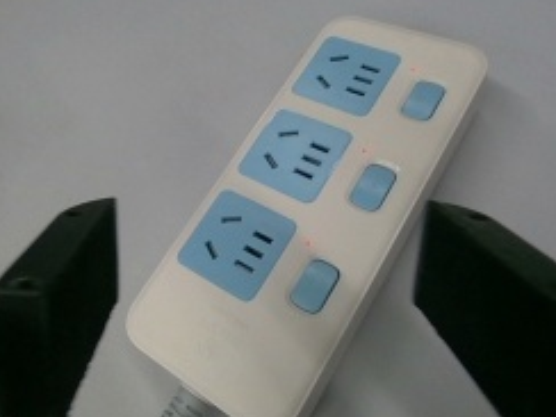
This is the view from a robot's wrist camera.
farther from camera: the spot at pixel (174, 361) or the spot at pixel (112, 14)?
The spot at pixel (112, 14).
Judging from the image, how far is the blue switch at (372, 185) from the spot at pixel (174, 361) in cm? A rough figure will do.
9 centimeters.
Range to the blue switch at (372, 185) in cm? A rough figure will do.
18 centimeters.
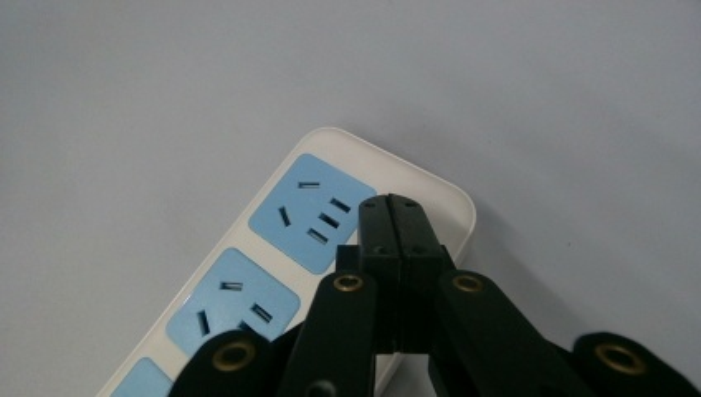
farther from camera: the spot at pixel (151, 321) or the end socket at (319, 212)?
The spot at pixel (151, 321).
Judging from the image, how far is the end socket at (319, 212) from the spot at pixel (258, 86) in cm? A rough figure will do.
10 centimeters.
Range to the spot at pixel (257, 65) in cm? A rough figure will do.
20 centimeters.
